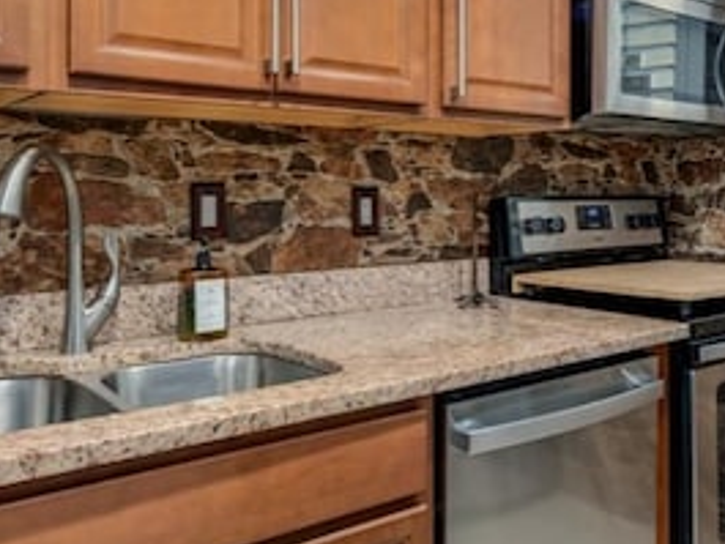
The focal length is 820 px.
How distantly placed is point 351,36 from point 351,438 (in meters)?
0.81

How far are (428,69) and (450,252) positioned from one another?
661 millimetres

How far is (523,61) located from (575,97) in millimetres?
230

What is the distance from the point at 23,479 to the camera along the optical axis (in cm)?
106

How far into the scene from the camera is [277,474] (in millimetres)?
1288

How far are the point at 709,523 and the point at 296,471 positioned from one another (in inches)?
44.7

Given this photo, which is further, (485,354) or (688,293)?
(688,293)

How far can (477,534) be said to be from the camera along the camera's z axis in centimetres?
154

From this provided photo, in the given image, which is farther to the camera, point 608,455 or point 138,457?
point 608,455

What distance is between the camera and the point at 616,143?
273 centimetres

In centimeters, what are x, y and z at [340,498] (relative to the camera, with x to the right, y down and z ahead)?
(-3, 36, 136)

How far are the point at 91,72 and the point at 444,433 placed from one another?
87 cm

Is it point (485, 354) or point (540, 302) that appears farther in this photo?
point (540, 302)

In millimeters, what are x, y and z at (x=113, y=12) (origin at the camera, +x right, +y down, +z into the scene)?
(-417, -444, 1398)

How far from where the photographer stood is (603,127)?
90.1 inches

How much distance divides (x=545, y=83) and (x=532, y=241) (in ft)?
1.74

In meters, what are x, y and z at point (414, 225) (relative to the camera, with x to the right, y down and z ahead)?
(0.15, -0.13, 2.25)

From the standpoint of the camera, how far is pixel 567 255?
2493 mm

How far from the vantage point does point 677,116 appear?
2212 millimetres

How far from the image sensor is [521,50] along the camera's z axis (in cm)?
196

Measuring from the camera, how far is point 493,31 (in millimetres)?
1900

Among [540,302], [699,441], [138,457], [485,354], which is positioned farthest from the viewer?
[540,302]

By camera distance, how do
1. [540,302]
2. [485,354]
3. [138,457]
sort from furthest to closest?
1. [540,302]
2. [485,354]
3. [138,457]
